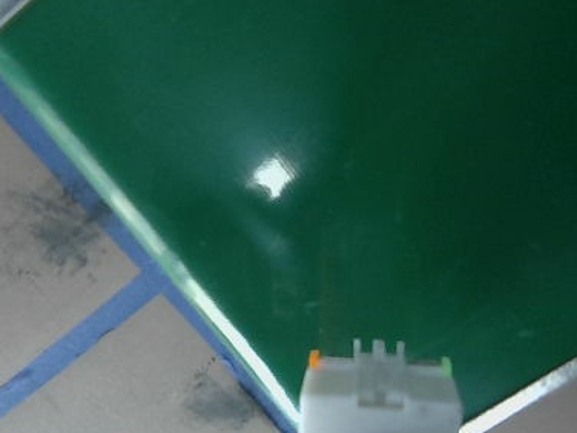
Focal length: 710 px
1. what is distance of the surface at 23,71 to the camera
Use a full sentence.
The surface at 23,71 lies at roughly 17.4 cm from the camera.
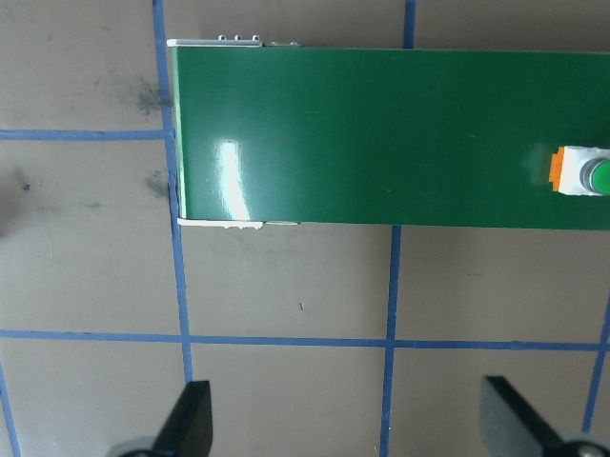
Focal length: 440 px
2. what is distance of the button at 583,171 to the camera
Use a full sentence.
The button at 583,171 lies at roughly 35.7 cm from the camera.
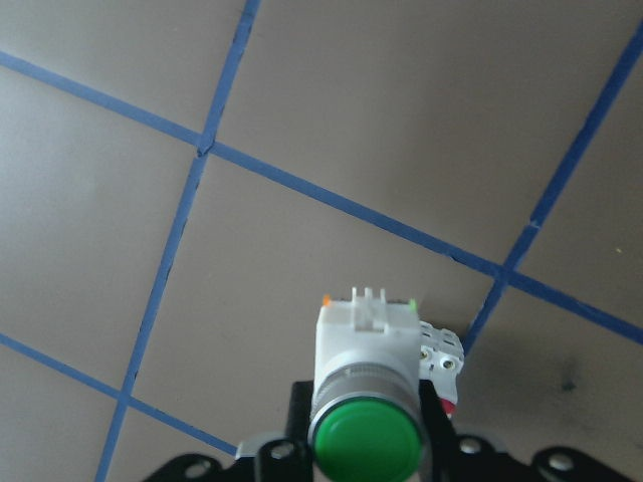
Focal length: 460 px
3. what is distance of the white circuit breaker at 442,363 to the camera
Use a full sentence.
The white circuit breaker at 442,363 lies at roughly 30.3 cm from the camera.
